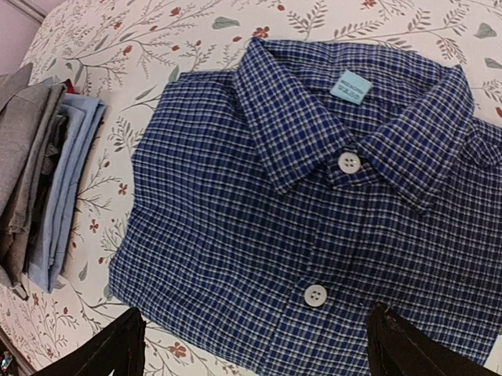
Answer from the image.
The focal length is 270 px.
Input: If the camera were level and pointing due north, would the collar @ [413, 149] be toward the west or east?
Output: east
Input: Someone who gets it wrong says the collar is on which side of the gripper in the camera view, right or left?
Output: left
